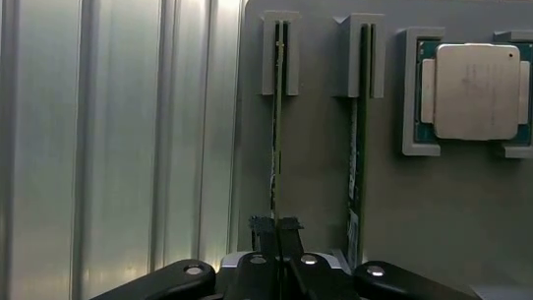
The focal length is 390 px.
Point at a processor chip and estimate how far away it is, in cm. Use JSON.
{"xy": [476, 91], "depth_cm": 17.1}
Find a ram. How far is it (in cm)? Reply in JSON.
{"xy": [278, 123], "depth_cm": 16.4}
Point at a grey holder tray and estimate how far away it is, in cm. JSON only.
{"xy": [319, 163], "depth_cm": 18.7}
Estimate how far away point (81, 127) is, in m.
0.194
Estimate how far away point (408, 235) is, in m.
0.188
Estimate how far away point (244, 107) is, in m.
0.190
